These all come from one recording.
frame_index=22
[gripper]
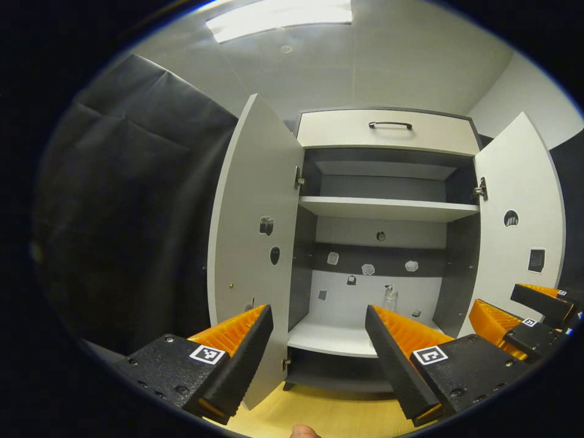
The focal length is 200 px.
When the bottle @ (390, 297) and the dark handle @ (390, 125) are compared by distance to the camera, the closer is the dark handle.
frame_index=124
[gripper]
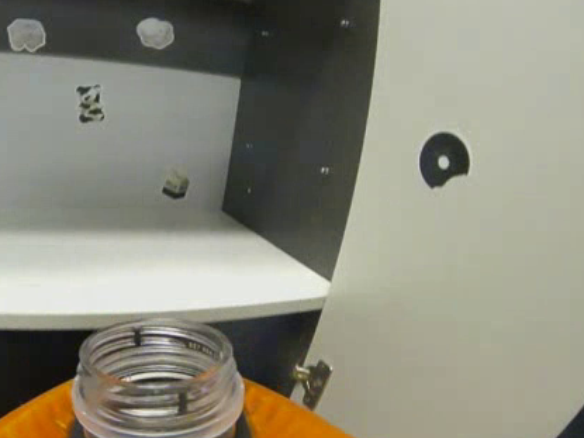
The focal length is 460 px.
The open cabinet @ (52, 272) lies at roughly 0.31 metres from the camera.
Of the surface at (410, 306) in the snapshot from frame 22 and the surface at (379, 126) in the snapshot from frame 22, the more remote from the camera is the surface at (410, 306) in the snapshot from frame 22.
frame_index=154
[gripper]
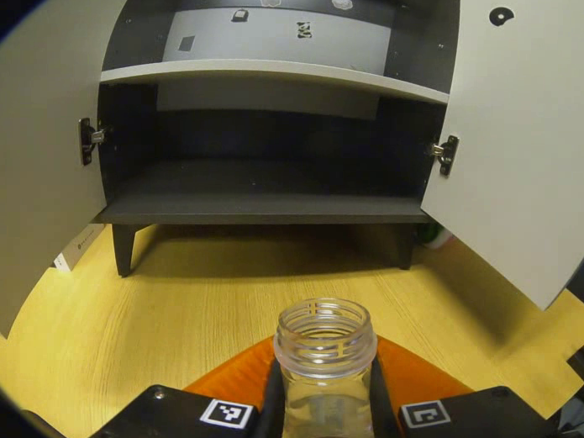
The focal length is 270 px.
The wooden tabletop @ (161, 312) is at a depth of 0.29 metres.
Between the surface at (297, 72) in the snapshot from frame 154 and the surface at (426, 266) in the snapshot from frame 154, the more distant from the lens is the surface at (426, 266) in the snapshot from frame 154.
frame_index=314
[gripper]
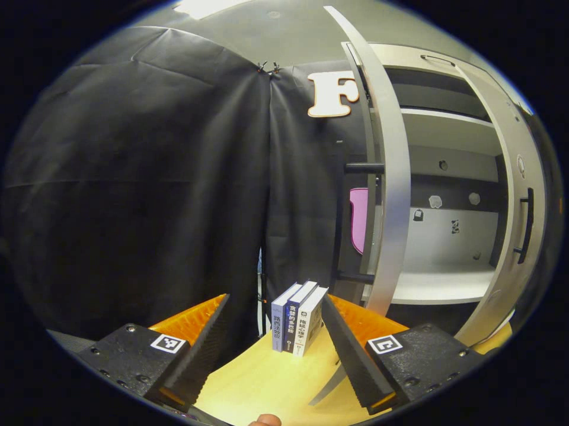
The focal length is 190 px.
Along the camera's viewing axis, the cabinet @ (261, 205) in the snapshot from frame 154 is 0.32 metres out.
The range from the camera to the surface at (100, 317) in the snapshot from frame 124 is 0.28 metres.
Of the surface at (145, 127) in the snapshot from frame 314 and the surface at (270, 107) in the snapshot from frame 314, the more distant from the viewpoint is the surface at (270, 107) in the snapshot from frame 314.
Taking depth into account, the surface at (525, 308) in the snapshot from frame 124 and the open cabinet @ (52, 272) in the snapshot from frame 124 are 0.33 metres apart.
